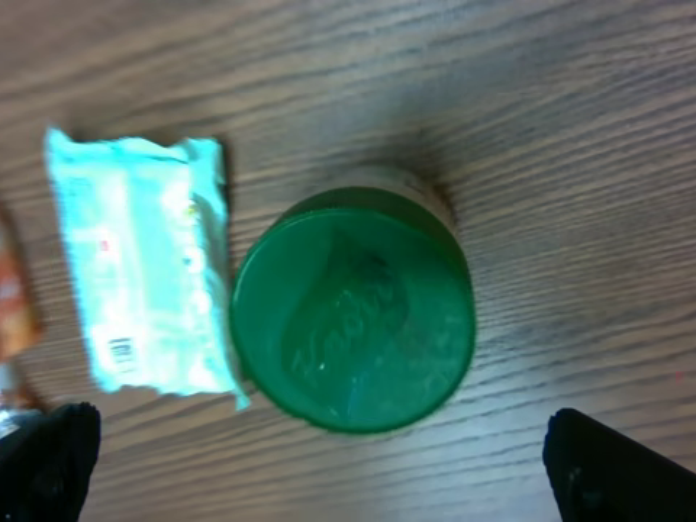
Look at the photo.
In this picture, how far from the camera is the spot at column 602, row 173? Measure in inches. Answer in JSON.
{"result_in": 7.1}
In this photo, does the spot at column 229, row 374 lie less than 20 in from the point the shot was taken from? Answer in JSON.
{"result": true}
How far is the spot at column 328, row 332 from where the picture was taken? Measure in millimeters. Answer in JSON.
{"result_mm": 122}
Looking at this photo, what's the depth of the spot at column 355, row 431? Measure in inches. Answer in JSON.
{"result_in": 5.1}
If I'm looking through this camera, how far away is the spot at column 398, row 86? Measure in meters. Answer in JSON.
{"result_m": 0.181}
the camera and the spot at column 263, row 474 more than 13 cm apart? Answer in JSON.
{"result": true}
